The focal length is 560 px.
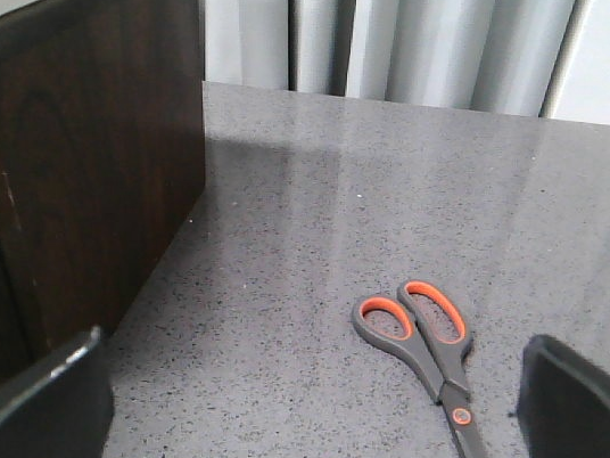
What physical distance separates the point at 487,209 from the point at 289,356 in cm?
26.0

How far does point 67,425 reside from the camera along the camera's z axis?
0.097m

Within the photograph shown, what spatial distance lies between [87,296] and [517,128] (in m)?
0.541

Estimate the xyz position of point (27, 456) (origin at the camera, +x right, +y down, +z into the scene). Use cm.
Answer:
(-4.1, 3.4, 8.6)

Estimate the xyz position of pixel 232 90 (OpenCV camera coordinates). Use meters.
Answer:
(-0.092, -0.176, 0.710)

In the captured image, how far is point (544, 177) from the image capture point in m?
0.577

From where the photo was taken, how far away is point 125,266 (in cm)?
36.8

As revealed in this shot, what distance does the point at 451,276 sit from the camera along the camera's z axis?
437mm

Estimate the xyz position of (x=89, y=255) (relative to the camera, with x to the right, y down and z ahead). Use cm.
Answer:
(-11.9, 1.5, 31.5)

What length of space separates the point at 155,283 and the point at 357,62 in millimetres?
413

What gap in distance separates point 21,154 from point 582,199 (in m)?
0.494

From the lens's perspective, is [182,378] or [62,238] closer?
[62,238]

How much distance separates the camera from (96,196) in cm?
31.1

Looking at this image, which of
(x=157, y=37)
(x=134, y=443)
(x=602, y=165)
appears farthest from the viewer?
(x=602, y=165)

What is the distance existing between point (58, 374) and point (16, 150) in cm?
17.6

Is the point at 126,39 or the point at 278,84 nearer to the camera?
the point at 126,39

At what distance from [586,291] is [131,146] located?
1.150 ft

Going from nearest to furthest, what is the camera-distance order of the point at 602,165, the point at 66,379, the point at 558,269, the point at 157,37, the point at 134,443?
the point at 66,379, the point at 134,443, the point at 157,37, the point at 558,269, the point at 602,165

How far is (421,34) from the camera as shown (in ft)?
2.236

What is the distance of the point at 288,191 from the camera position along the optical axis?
0.525 metres

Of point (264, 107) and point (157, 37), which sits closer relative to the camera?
point (157, 37)

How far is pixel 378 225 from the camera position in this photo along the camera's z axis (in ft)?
1.602

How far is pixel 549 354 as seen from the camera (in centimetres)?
10.3
